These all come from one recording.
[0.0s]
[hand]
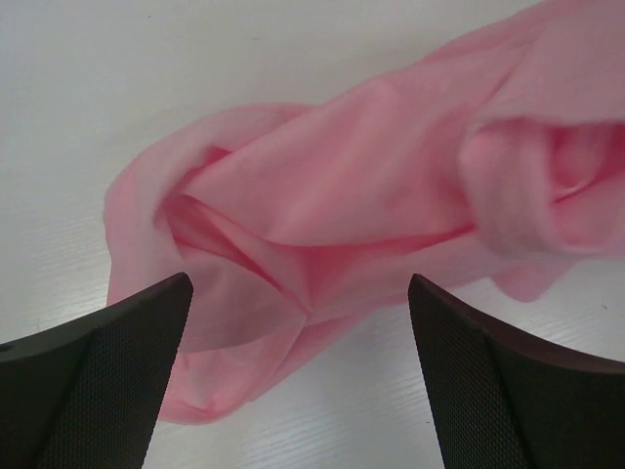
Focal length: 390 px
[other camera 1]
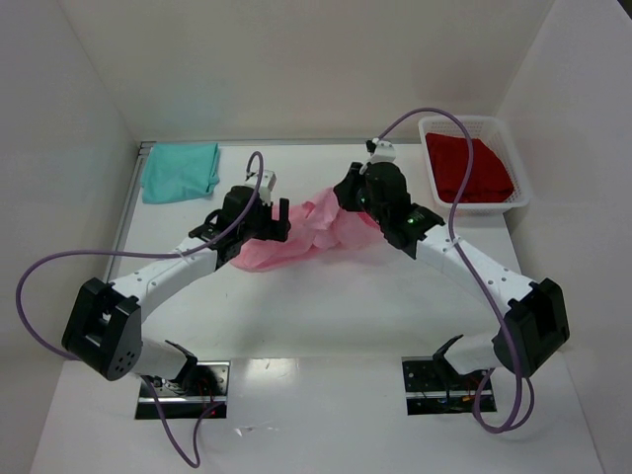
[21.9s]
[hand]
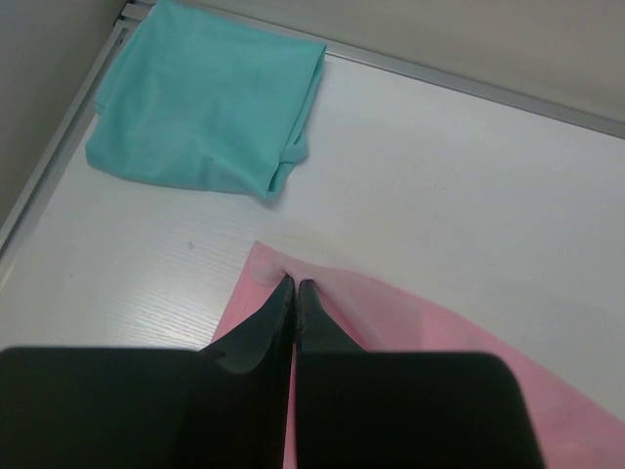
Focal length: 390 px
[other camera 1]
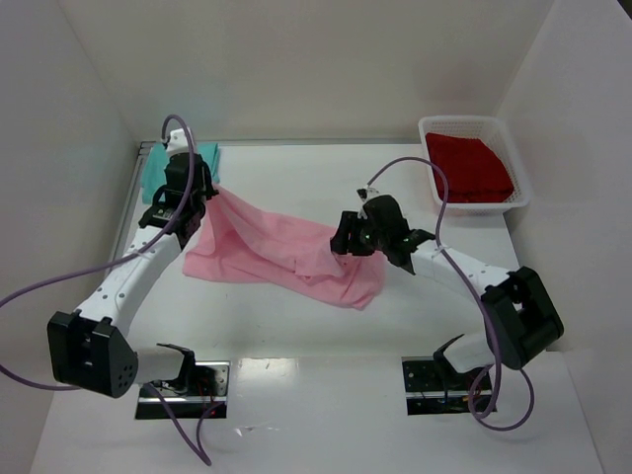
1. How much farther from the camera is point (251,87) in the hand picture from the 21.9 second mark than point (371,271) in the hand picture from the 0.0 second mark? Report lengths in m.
0.180 m
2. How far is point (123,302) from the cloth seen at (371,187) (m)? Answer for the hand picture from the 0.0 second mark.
approx. 0.140 m
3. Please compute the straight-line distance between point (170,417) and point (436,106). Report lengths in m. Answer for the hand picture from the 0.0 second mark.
approx. 0.247 m
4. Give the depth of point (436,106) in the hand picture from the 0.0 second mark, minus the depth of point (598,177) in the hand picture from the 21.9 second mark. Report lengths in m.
-0.246 m
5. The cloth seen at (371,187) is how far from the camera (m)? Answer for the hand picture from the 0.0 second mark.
approx. 0.210 m
